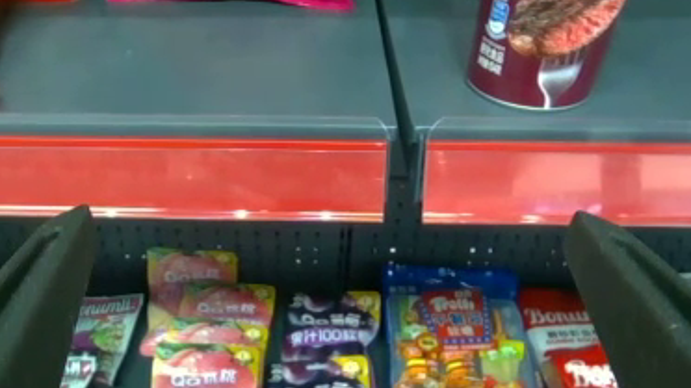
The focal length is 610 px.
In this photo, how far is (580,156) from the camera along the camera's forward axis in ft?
1.022

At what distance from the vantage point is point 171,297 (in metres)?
0.697

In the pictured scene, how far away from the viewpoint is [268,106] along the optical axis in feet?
1.049

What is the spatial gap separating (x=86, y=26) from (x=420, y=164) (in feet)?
0.791

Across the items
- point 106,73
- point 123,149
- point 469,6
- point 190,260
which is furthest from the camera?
point 190,260

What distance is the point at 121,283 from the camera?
0.744 metres

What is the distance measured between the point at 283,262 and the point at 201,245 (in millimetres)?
101

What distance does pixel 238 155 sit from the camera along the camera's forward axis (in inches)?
11.83

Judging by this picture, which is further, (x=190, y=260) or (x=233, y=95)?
(x=190, y=260)

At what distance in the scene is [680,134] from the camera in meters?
0.317

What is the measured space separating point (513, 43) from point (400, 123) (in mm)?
66

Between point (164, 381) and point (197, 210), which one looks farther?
point (164, 381)

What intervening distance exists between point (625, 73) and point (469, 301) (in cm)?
38.4

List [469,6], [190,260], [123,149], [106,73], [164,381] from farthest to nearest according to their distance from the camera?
[190,260] → [164,381] → [469,6] → [106,73] → [123,149]

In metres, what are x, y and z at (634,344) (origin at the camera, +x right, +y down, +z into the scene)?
(0.048, 0.026, 0.107)

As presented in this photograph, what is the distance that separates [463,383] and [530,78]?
39.4 cm

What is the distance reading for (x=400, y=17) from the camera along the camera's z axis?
428mm

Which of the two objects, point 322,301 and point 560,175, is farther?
point 322,301

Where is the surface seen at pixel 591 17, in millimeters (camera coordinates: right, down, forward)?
(112, -80, 308)

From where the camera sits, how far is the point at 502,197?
31.4cm

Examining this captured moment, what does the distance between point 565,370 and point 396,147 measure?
0.443 metres

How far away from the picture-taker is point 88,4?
0.429 meters

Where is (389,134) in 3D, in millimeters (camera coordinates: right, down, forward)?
(20, -28, 309)
